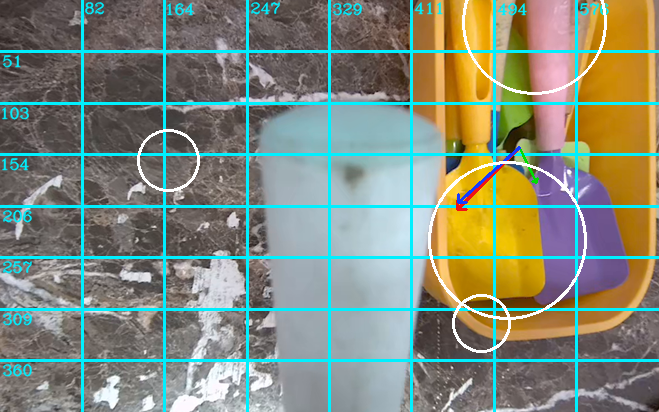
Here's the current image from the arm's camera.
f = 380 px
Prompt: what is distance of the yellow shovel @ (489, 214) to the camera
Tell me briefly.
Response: 26.0 cm or so.

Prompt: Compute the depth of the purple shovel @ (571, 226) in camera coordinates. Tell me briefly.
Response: The purple shovel @ (571, 226) sits about 27.2 cm away.

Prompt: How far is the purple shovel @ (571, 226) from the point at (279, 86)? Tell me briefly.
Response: Estimated: 22.9 cm.

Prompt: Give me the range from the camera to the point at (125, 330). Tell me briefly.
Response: 23.8 cm or so.

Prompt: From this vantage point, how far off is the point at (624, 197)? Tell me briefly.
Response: Looks like 27.3 cm.

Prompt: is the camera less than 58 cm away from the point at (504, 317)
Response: yes

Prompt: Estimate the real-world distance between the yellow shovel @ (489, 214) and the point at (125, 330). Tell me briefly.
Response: Around 24.9 cm.

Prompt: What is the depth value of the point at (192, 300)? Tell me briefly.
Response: The camera is 24.8 cm from the point at (192, 300).

